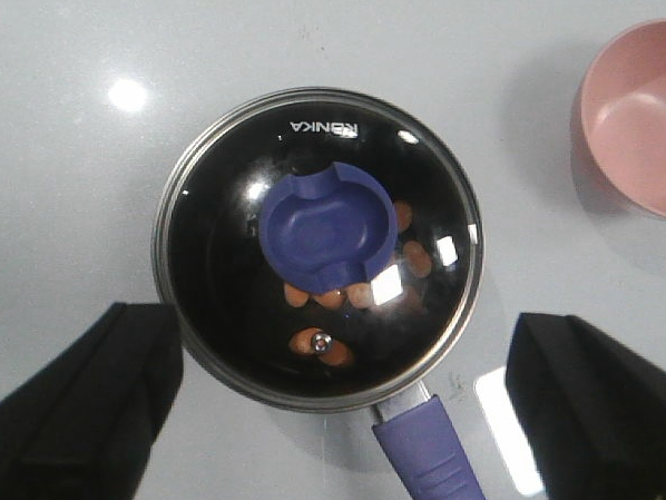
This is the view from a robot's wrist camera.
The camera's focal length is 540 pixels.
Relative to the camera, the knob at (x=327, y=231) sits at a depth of 245 mm.
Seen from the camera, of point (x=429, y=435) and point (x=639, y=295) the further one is point (x=639, y=295).
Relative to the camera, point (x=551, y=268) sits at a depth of 378 mm.
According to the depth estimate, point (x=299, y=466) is 356 mm from the camera.
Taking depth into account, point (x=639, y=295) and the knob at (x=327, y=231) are 255 mm apart.
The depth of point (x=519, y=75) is 396 mm.
